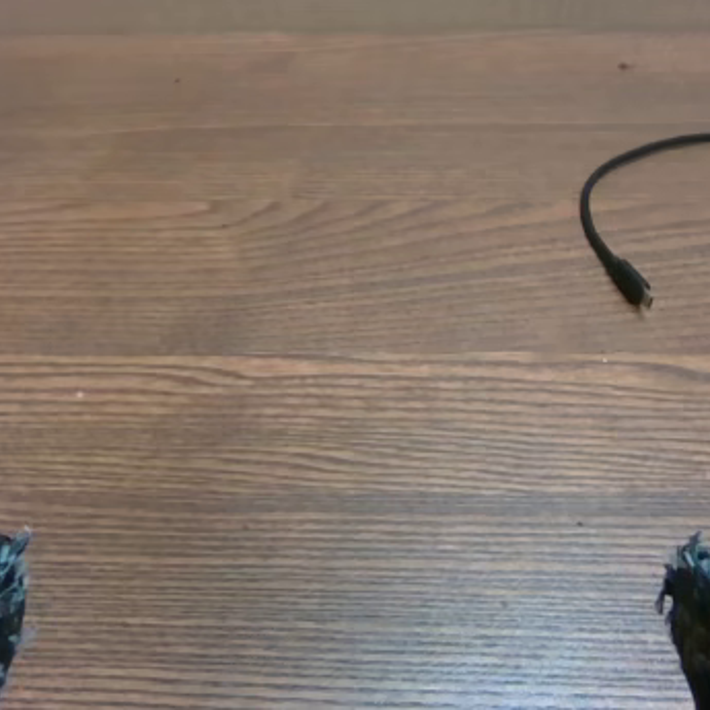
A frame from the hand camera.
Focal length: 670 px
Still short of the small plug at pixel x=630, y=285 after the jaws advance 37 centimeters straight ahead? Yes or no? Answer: No
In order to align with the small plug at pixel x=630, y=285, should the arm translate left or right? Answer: Right
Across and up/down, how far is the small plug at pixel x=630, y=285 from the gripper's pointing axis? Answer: Right: 13.3 centimeters, down: 4.5 centimeters
